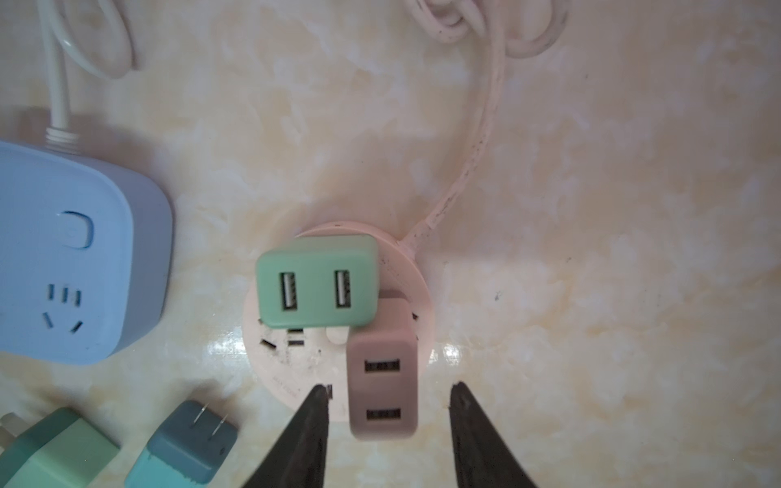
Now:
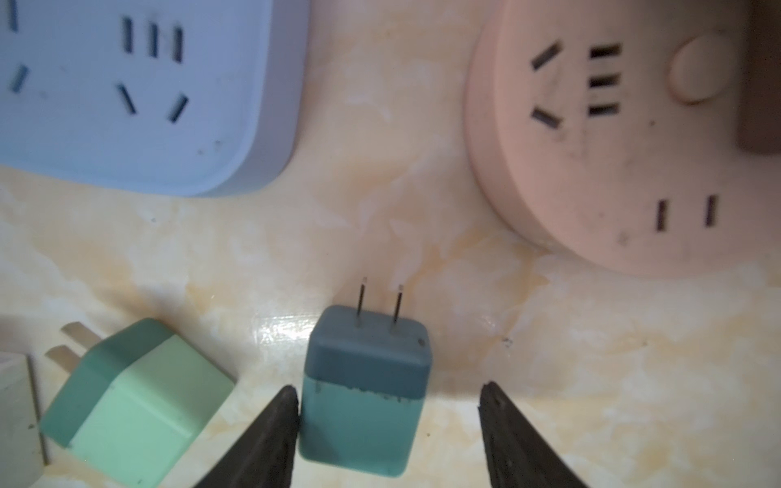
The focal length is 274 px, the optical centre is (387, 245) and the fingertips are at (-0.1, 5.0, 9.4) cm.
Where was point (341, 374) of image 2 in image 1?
[164, 456]
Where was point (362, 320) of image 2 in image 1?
[196, 422]
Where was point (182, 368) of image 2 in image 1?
[80, 443]
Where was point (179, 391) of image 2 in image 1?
[75, 459]
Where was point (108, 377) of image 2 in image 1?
[27, 454]
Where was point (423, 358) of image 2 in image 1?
[213, 465]
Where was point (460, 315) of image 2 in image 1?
[266, 413]
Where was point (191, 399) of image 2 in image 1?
[83, 464]
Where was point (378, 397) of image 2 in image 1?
[180, 475]
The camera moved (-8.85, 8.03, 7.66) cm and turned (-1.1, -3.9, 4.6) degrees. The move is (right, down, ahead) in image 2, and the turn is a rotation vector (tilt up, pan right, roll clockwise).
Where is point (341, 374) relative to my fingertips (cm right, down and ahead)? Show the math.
Match in image 1: (164, 456)
Lens distortion: small
With the camera's turn undone = (164, 456) rotated by (1.1, 3.9, -4.6) degrees = (212, 453)
Disparity in x = 212 - 341 = -129 px
Pixels from centre = 212 - 387 = -175 px
Depth = (focal length * move right - pixels from centre * move ahead) / disparity = (274 * (-8.85) - (-175) * 7.66) / (-129) = (-2424.9 - (-1340.5)) / (-129) = -1084.4 / (-129) = 8.4 cm
Right of the camera: about -1.4 cm
Down from the camera: about 3.7 cm
From the fingertips = (right, down, depth) - fingertips = (-1.4, 3.7, 8.4) - (-0.1, 5.0, 9.4) = (-1.3, -1.3, -1.0) cm
Between the fingers? maybe
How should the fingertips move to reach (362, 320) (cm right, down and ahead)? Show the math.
Match in image 1: (196, 422)
Lens distortion: small
With the camera's turn undone = (196, 422) rotated by (1.1, 3.9, -4.6) degrees = (238, 421)
Disparity in x = 238 - 362 = -124 px
Pixels from centre = 238 - 387 = -149 px
Depth = (focal length * move right - pixels from centre * move ahead) / disparity = (274 * (-8.85) - (-149) * 7.66) / (-124) = (-2424.9 - (-1141.34)) / (-124) = -1283.56 / (-124) = 10.4 cm
Right of the camera: about -1.0 cm
Down from the camera: about 2.6 cm
From the fingertips = (right, down, depth) - fingertips = (-1.0, 2.6, 10.4) - (-0.1, 5.0, 9.4) = (-0.9, -2.4, 1.0) cm
Between the fingers? no
